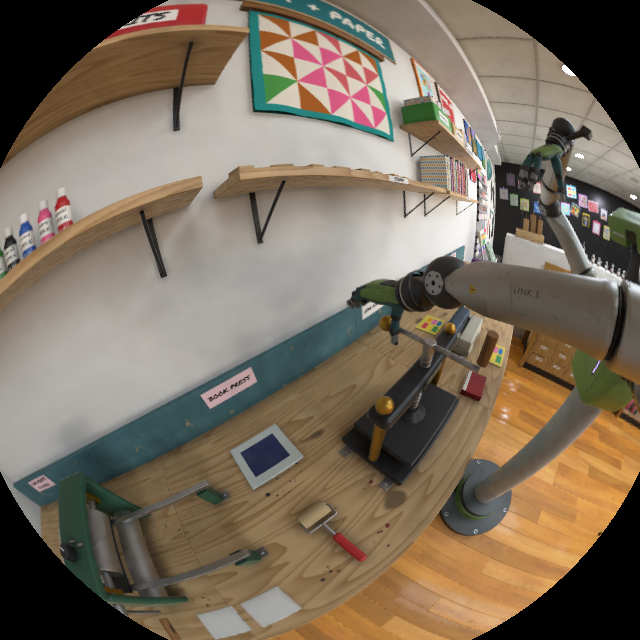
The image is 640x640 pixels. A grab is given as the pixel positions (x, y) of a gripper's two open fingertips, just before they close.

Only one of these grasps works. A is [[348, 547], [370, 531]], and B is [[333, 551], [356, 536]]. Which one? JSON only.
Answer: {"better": "B", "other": "finger_hits_object"}

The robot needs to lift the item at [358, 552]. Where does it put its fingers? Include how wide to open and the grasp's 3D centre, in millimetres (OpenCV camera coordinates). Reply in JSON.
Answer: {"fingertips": [[334, 548], [350, 534]], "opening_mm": 44, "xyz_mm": [46, 455, 266]}

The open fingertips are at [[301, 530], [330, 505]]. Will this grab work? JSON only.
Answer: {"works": true}

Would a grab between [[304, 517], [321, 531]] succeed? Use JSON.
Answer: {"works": false, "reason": "finger_hits_object"}

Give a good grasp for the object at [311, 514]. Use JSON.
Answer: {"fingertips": [[305, 507], [322, 524]]}

